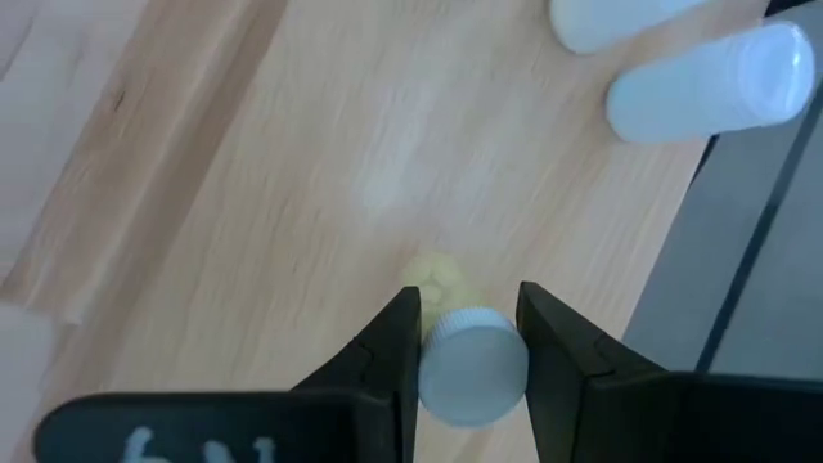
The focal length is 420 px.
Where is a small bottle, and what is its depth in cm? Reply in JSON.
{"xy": [736, 85], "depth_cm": 13.6}
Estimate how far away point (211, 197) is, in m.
0.141
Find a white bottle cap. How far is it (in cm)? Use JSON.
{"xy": [476, 353], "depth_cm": 8.9}
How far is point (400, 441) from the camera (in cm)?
7.1
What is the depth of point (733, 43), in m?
0.140
